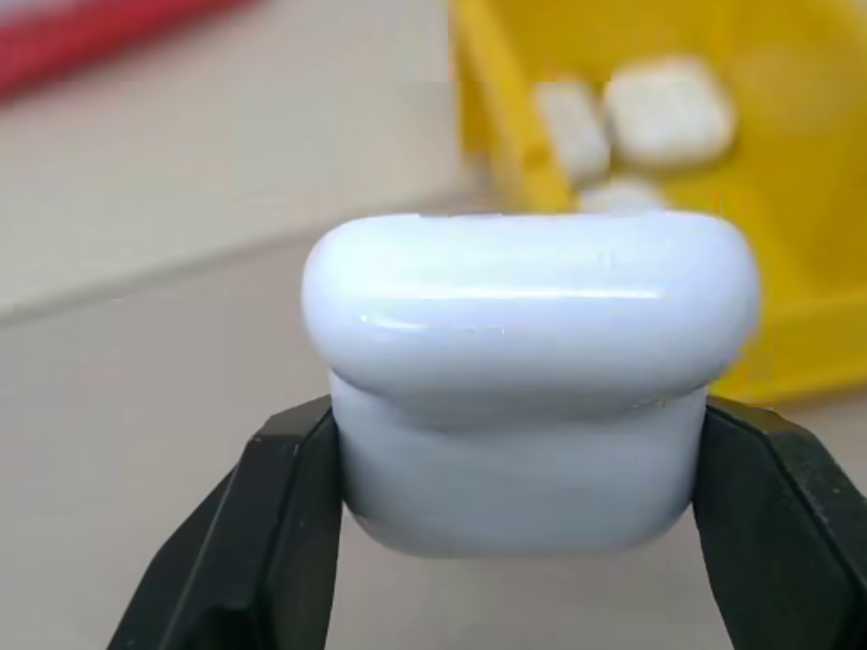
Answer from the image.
Does a 0.03 m opening suffice to grasp the white case across its width? Answer yes or no. No
How far back from the lens is the white case? A rough figure will do. Tell me briefly. The depth is 0.07 m.
